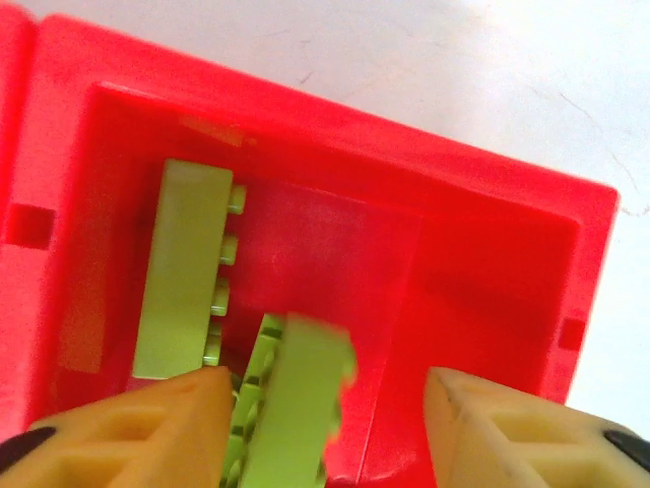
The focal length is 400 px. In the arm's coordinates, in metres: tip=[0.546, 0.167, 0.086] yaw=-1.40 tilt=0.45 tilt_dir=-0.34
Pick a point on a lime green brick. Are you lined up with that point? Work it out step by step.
Lime green brick: at (195, 198)
Spot straight below the gripper: (328, 386)
Offset right in the image ≈ -0.032 m
Offset up in the image ≈ 0.044 m
Image right, in the arm's axes = (cos(yaw), sin(yaw)) = (cos(-1.40), sin(-1.40)) = (0.170, -0.985)
Image up, in the arm's axes = (-sin(yaw), cos(yaw)) = (0.985, 0.170)
Move = offset right × image right + offset up × image up = -0.032 × (0.170, -0.985) + 0.044 × (0.985, 0.170) = (0.038, 0.039) m
Target = tip + move = (0.546, 0.167) + (0.038, 0.039) = (0.584, 0.206) m
Distance to move = √(0.038² + 0.039²) = 0.054 m
Lined up (within 0.02 m)? 0.054 ≥ 0.02, so no
